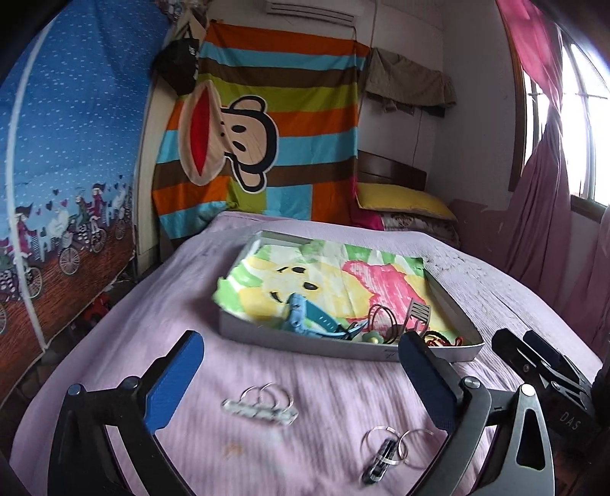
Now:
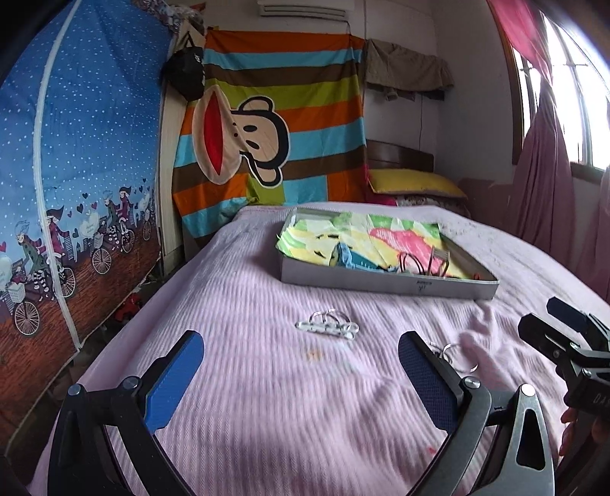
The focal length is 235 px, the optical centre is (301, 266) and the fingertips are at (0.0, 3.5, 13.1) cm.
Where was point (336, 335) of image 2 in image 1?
[269, 420]
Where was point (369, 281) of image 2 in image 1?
[324, 348]
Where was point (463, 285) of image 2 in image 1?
[440, 350]
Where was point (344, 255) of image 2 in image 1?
[295, 315]
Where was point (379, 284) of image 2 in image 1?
[337, 351]
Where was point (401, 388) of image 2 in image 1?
[331, 495]
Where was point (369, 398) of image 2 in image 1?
out of view
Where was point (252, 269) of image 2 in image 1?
[188, 320]
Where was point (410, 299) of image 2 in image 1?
[374, 367]
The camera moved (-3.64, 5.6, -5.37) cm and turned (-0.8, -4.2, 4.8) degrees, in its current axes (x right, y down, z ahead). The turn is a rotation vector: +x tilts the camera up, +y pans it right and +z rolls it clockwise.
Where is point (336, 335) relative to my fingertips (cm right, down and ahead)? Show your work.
Same point in image 1: (269, 420)
Lens distortion: too large to triangulate
Estimated depth ≈ 21.2 cm
Right of the camera ≈ 3.3 cm
Down from the camera ≈ 6.5 cm
From the fingertips = (right, down, depth) - fingertips = (3.3, 6.5, 21.2) - (0.0, 3.5, 13.1) = (3.3, 3.0, 8.1) cm
Would closing now pinch that exact spot? no
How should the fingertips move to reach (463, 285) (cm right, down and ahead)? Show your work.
Same point in image 1: (440, 350)
Lens distortion: too large to triangulate
Estimated depth ≈ 27.1 cm
Right of the camera ≈ 22.6 cm
Down from the camera ≈ 2.7 cm
From the fingertips = (right, down, depth) - fingertips = (22.6, 2.7, 27.1) - (0.0, 3.5, 13.1) = (22.6, -0.8, 14.0) cm
Would closing now pinch that exact spot? no
